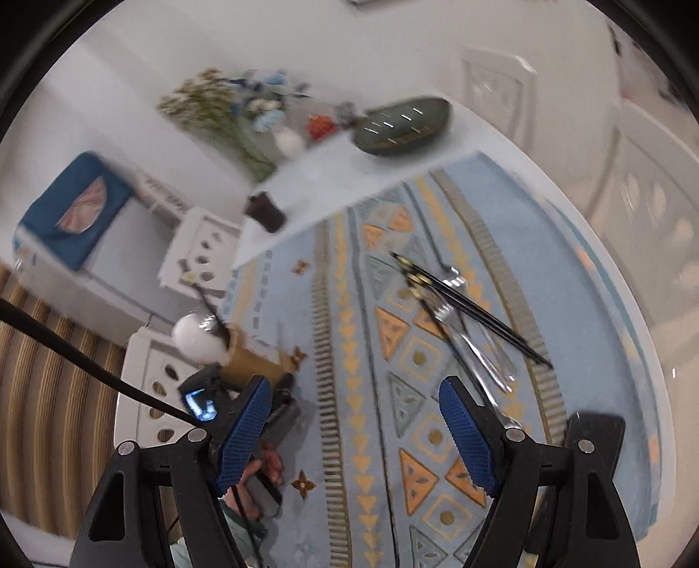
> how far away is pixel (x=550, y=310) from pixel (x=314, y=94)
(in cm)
99.0 cm
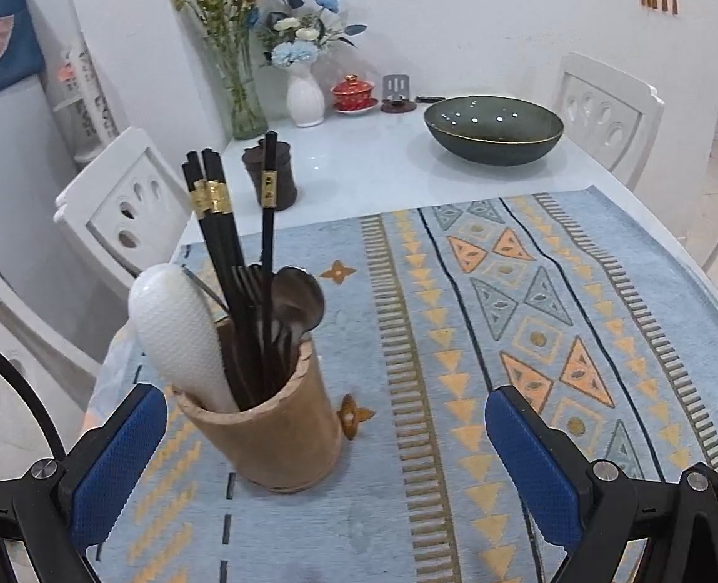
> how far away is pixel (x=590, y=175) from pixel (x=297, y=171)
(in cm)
55.1 cm
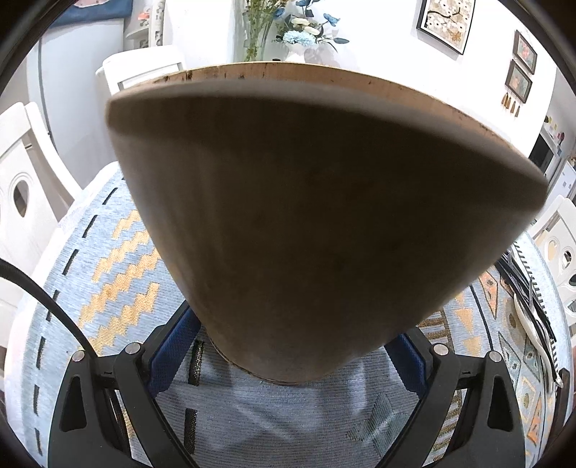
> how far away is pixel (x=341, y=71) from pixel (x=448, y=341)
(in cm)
17.9 cm
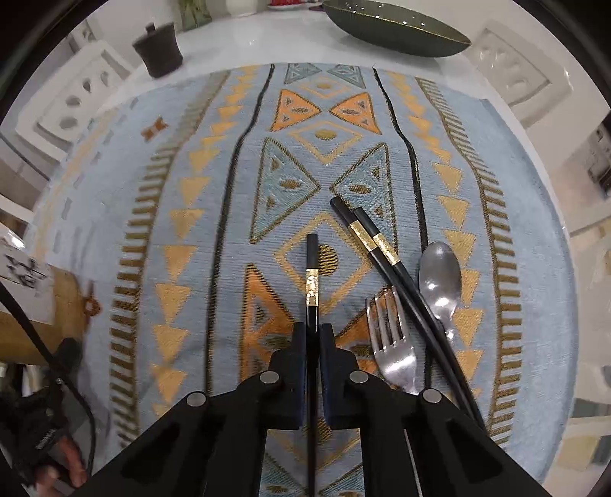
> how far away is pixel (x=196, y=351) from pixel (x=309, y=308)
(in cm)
7.5 cm
